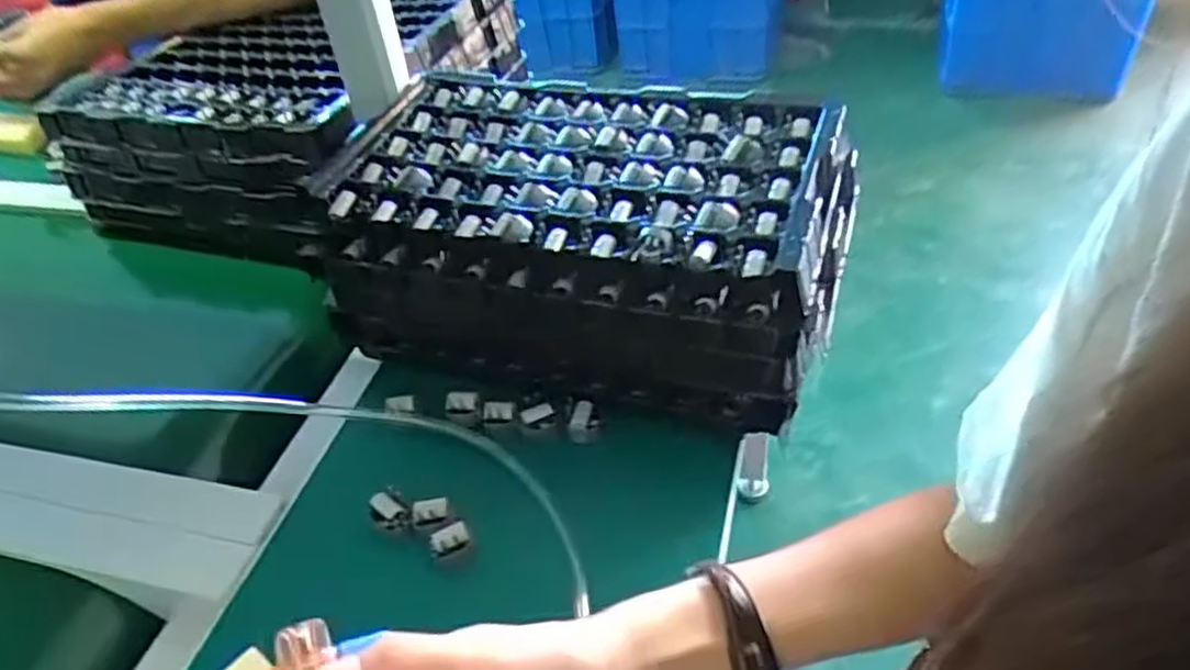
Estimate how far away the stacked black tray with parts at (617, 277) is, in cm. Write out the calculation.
Edge pixels: (311, 192), (846, 256)
True size ~ 40.8 cm
Size in pixels = sqrt((846 - 311)**2 + (256 - 192)**2) = 539 px
Focal length ~ 800 px
Depth = focal length * true size / size in pixels = 800 * 40.8 / 539 = 60.6 cm
